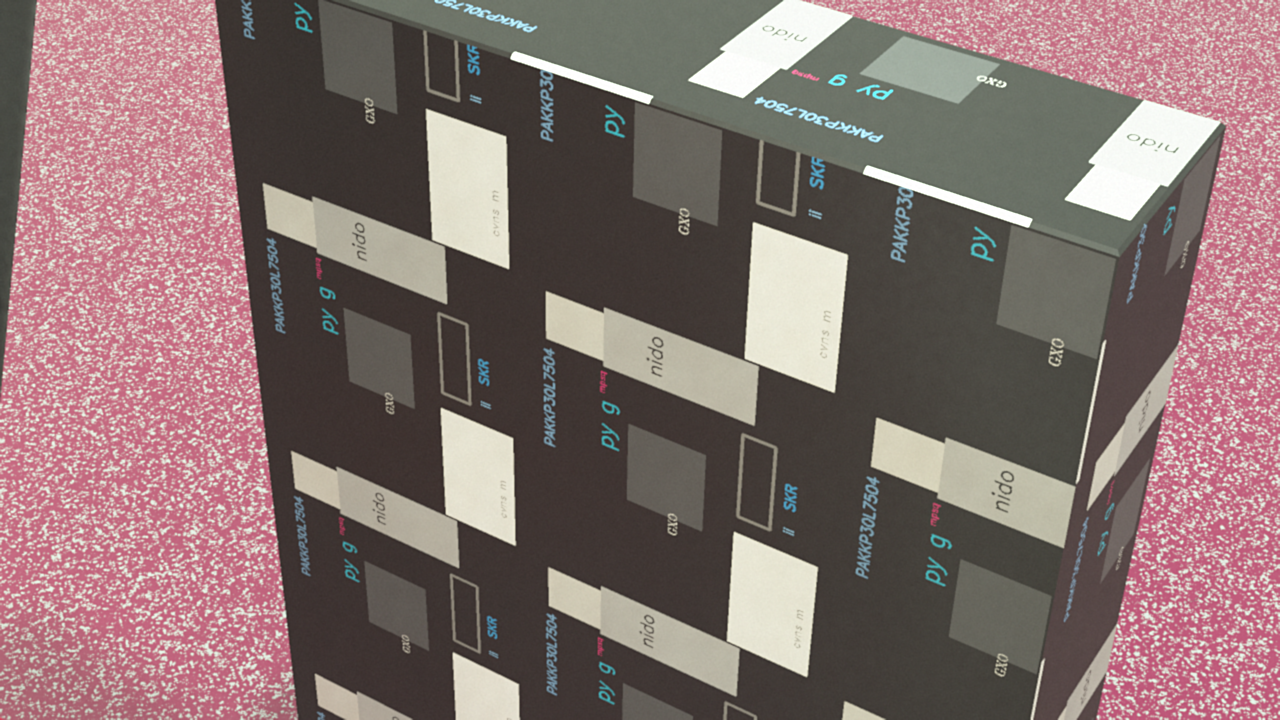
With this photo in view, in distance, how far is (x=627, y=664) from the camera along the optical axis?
47.1 cm

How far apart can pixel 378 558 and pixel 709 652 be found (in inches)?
3.86

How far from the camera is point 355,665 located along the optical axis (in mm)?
535

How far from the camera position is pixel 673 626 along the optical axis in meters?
0.455

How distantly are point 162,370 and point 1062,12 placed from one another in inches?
20.27

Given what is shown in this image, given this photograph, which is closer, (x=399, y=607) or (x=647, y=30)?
(x=647, y=30)

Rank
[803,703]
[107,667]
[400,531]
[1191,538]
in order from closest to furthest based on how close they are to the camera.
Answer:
[803,703] < [400,531] < [107,667] < [1191,538]

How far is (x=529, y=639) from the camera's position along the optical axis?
1.598 feet

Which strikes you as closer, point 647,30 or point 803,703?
point 647,30

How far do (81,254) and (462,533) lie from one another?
41.2cm

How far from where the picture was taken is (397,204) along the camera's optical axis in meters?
0.435

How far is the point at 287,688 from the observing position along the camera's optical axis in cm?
63.7

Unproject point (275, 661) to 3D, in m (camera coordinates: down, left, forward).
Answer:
(0.097, 0.117, 0.647)

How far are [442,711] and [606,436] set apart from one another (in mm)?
124

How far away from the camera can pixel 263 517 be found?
2.308ft

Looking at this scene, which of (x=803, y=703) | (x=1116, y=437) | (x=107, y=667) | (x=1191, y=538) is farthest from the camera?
(x=1191, y=538)

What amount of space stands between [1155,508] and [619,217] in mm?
377

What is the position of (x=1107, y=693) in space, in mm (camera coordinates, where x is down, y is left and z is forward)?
(107, -150, 642)

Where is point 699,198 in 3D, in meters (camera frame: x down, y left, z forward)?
(-0.031, -0.011, 0.387)

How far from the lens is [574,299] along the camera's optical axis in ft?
1.377

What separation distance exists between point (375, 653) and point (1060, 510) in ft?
0.711

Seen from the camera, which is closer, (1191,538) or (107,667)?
(107,667)

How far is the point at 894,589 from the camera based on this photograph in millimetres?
411
